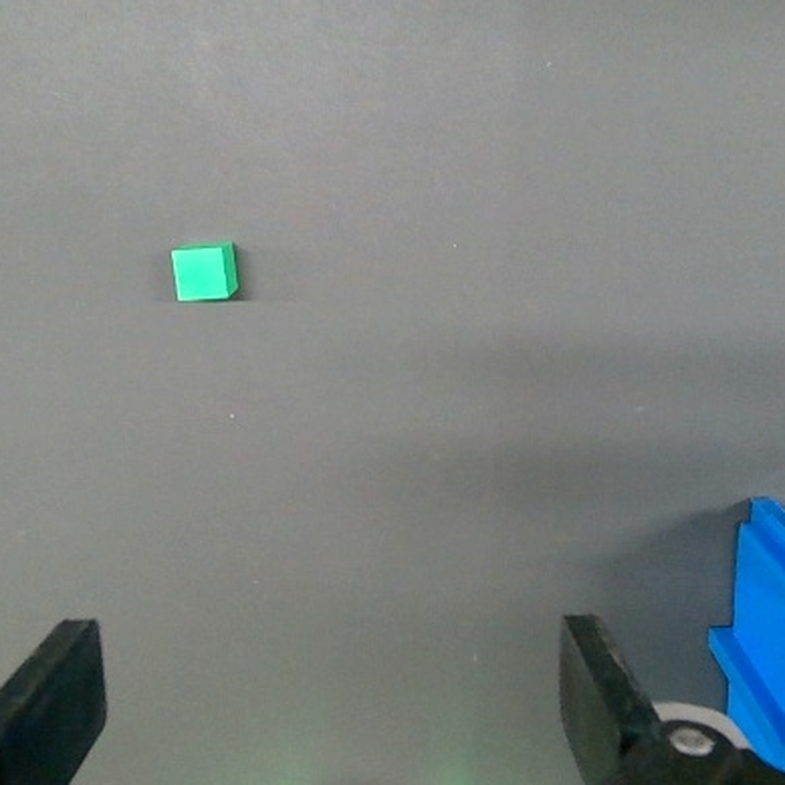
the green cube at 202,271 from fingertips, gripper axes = Left: 11.5 cm, then up: 10.0 cm, then forward: 38.6 cm
